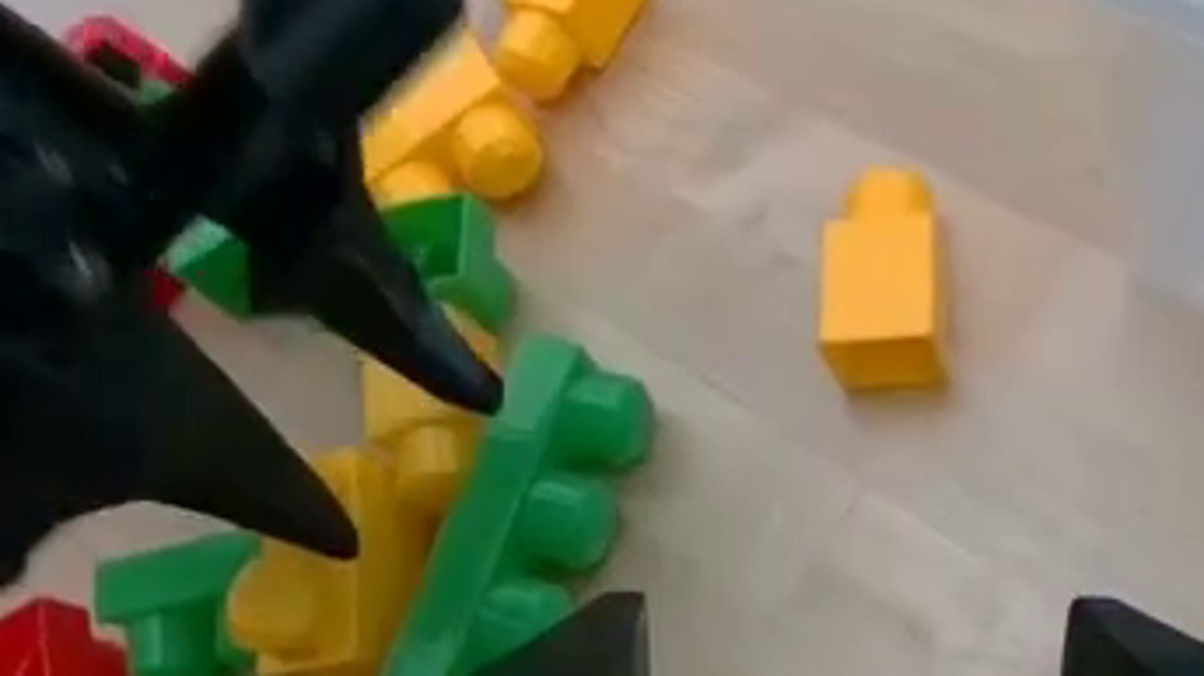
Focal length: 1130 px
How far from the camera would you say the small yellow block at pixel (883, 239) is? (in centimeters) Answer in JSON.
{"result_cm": 30.8}

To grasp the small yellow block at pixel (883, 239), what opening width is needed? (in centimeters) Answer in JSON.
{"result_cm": 3.1}

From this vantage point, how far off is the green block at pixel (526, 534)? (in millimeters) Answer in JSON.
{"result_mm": 315}

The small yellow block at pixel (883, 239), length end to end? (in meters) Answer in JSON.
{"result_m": 0.061}

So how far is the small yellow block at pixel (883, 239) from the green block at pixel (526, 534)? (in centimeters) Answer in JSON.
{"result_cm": 12.8}

